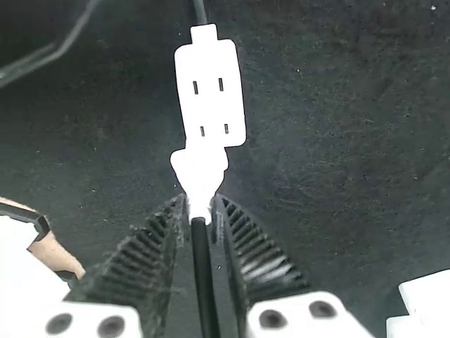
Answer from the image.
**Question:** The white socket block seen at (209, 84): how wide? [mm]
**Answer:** 28 millimetres

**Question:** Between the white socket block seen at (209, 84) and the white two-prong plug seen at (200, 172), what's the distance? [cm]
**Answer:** 4 centimetres

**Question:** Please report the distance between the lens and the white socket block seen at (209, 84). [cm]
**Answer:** 14 centimetres

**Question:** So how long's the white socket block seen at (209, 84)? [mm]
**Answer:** 56 millimetres

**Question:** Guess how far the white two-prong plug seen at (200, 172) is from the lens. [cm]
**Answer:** 14 centimetres

